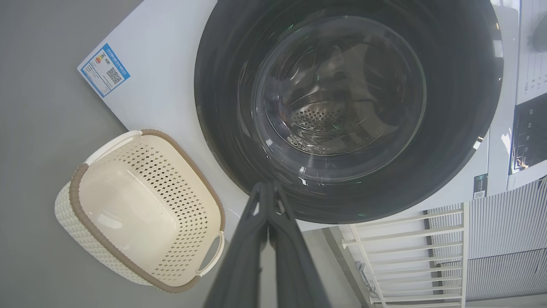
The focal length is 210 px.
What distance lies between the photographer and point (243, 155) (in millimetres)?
395

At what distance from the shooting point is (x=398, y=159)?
0.36 metres

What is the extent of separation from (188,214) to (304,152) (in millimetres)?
316

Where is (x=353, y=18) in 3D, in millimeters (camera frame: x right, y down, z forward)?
(113, -183, 290)

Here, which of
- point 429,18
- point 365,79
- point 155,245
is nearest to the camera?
point 429,18

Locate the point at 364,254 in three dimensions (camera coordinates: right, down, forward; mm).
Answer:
(672, 784, 1532)

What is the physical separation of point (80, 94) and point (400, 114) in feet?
2.00

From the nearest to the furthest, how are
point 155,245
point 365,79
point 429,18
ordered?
point 429,18 < point 365,79 < point 155,245

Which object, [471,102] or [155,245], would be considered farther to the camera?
[155,245]

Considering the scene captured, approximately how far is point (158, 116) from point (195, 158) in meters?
0.11

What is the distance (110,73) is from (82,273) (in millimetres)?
357

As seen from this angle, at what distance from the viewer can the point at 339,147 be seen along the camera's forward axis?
418 millimetres

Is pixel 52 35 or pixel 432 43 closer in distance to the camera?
pixel 432 43

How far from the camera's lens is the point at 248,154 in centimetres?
39.8

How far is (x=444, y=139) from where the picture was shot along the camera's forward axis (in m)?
0.32

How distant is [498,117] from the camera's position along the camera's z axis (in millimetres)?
311

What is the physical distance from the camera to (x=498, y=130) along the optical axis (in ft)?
1.05

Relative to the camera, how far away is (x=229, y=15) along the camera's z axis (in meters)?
0.28

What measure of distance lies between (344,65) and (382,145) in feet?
0.53

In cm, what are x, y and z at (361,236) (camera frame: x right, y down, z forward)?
(60.9, 61.0, 144.1)

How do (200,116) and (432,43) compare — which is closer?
(432,43)

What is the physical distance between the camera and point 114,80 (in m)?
0.40

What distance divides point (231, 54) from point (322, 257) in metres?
1.34
